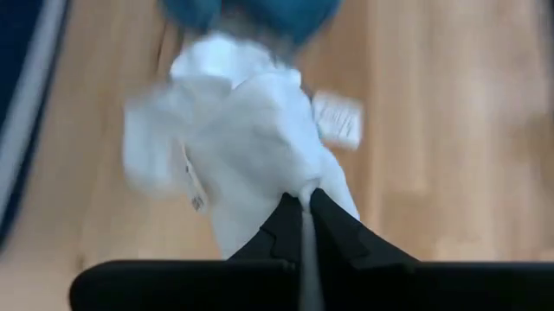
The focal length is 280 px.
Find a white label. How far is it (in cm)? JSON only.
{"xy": [338, 109], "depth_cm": 25.2}
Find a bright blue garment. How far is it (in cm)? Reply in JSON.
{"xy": [295, 17], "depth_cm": 23.0}
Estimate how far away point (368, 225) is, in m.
0.240
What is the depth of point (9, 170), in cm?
19.5
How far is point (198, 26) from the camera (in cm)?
24.4
